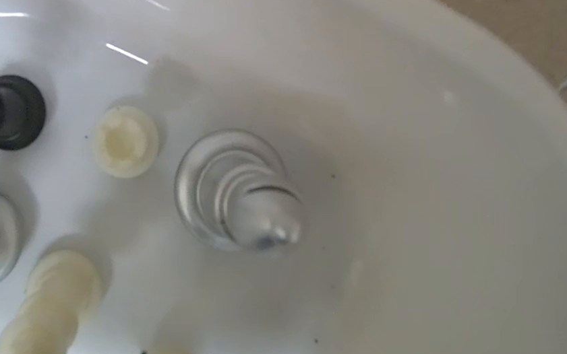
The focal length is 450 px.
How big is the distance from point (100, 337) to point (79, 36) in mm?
76

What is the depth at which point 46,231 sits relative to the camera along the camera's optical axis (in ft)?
0.37

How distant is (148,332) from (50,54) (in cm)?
7.5

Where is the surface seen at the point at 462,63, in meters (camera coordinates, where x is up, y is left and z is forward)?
(0.015, -0.024, 0.071)

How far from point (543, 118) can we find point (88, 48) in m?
0.10

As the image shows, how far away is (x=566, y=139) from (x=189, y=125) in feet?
0.25

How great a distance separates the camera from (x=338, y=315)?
13.7cm

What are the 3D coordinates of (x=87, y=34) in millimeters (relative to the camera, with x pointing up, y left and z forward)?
(35, 51, 108)

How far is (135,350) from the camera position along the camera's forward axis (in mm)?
122

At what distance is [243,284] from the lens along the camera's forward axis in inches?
5.09

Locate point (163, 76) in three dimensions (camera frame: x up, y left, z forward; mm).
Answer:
(25, 32, 115)

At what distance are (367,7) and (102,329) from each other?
101 mm

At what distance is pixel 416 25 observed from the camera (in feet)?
0.22

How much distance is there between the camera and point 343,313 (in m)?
0.14

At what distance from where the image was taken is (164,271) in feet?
0.40

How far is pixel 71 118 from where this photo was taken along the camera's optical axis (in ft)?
0.36

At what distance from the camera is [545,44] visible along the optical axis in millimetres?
154
